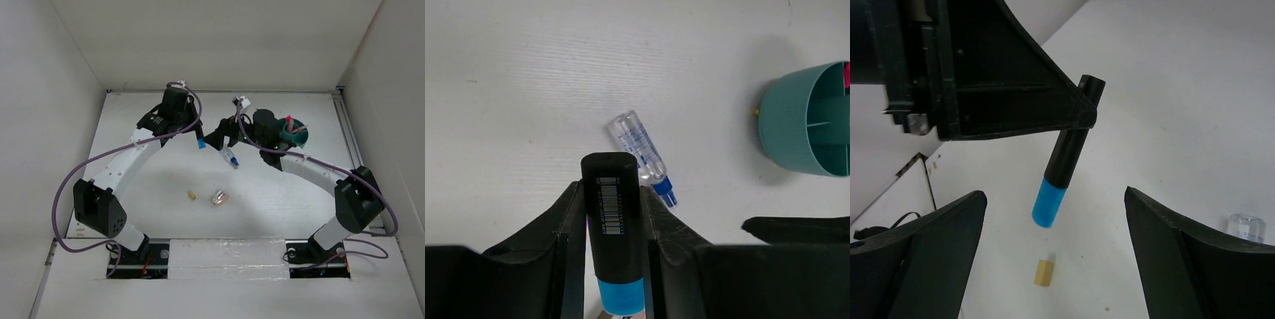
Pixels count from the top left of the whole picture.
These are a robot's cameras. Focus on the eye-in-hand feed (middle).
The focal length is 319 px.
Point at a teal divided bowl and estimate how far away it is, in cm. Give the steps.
Position in the image: (820, 120)
Edges: (813, 67), (821, 174)
Size in pixels = sqrt((821 - 813)**2 + (174 - 67)**2) = 107 px
Physical size ~ 13.5 cm
Depth = focal length * physical size / size in pixels = 319 * 13.5 / 107 = 40.2 cm
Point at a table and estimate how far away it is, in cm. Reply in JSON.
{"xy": [554, 136], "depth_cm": 35.2}
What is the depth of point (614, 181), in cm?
13.4
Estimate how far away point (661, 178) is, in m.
0.380
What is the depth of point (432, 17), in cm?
30.1
